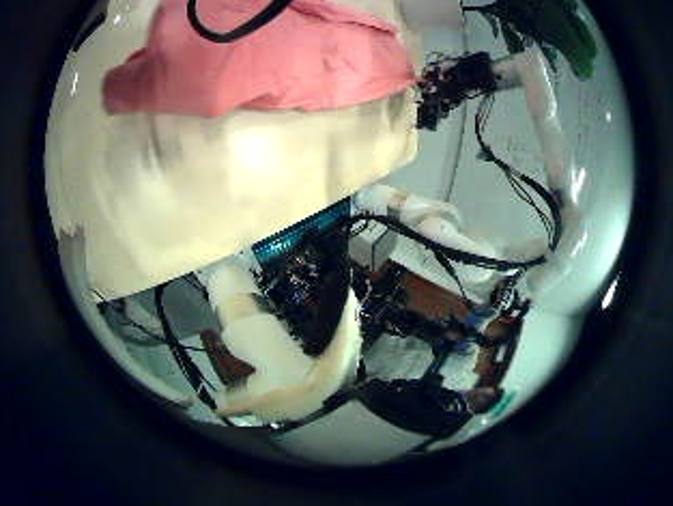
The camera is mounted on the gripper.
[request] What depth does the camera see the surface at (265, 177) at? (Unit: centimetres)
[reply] Approximately 23.8 cm.
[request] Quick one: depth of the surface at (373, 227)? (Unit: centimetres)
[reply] Approximately 134.3 cm.
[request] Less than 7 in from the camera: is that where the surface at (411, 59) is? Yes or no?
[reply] No.
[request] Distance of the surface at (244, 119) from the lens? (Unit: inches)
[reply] Approximately 6.0 in.
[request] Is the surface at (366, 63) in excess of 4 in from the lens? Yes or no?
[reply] Yes.
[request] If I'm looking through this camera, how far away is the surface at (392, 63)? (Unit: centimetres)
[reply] Approximately 19.8 cm.
